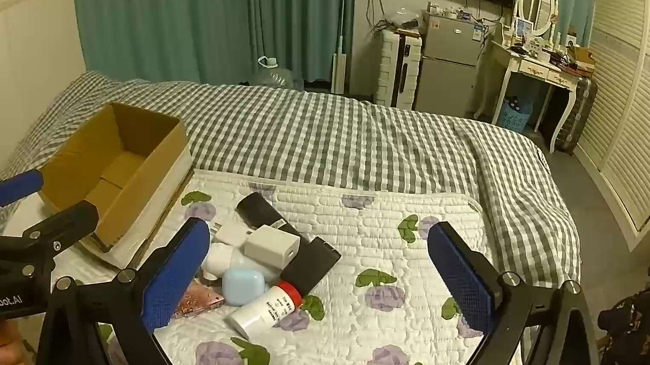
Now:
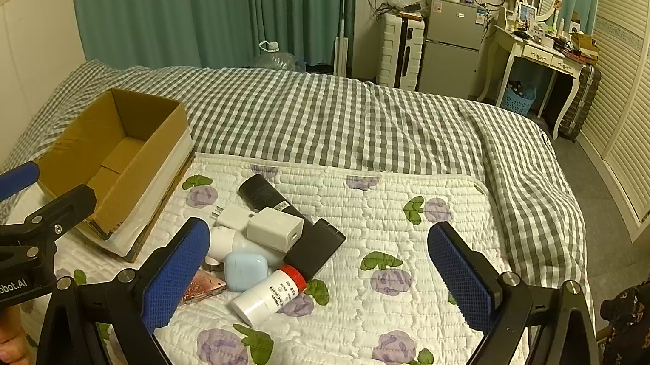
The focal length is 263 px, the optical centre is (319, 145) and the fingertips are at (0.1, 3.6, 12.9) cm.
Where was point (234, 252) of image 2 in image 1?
[232, 268]
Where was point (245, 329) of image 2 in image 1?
[242, 343]
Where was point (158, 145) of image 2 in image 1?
[158, 161]
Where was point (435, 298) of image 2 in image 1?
[428, 313]
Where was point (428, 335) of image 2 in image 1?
[421, 350]
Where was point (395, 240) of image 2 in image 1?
[390, 258]
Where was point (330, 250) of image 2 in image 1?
[325, 267]
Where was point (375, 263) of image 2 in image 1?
[369, 280]
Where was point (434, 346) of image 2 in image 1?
[427, 360]
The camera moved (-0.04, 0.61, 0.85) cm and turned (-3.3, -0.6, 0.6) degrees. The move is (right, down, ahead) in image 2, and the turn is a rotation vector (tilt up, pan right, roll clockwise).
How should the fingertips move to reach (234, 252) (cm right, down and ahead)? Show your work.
Same point in image 1: (232, 268)
Lens distortion: too large to triangulate
Depth by eye ~ 25.8 cm
Right of the camera ~ -9.2 cm
Down from the camera ~ 11.7 cm
From the fingertips = (right, down, depth) - fingertips = (-9.2, 11.7, 25.8) - (0.1, 3.6, 12.9) = (-9.3, 8.1, 12.9) cm
If I closed now, would that point be between the fingertips? no
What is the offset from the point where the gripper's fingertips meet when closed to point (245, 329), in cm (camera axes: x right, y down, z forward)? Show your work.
Same point in image 1: (242, 343)
Lens distortion: too large to triangulate
Depth by eye ~ 18.1 cm
Right of the camera ~ -6.5 cm
Down from the camera ~ 16.2 cm
From the fingertips = (right, down, depth) - fingertips = (-6.5, 16.2, 18.1) - (0.1, 3.6, 12.9) = (-6.6, 12.6, 5.2) cm
If I closed now, would that point be between the fingertips? no
